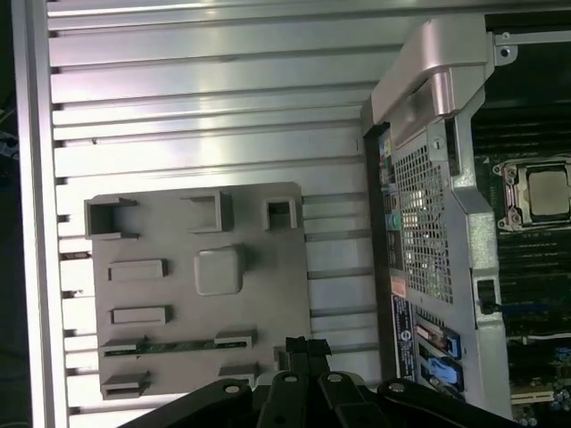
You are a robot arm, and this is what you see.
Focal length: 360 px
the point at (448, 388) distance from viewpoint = 25.1 cm
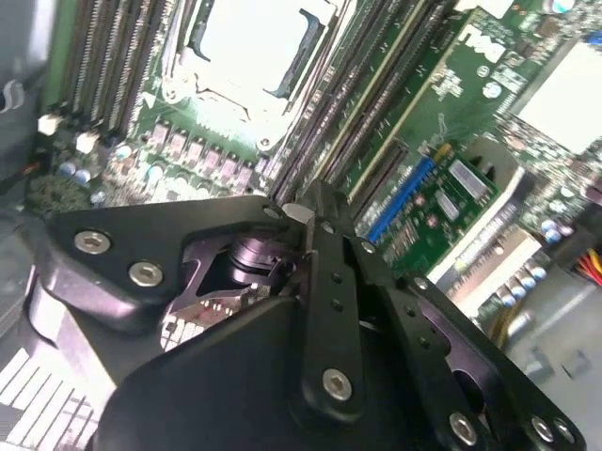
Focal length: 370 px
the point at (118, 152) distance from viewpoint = 21.3 cm
